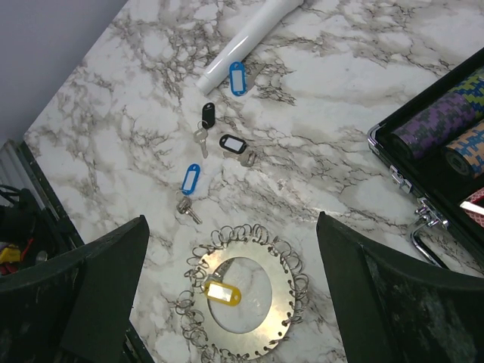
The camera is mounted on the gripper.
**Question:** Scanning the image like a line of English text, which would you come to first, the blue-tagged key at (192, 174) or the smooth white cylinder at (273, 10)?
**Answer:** the blue-tagged key

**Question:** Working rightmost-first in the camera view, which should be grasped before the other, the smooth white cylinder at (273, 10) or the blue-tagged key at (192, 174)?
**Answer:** the smooth white cylinder

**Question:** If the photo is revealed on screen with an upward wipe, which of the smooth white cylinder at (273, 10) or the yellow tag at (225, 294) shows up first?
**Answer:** the yellow tag

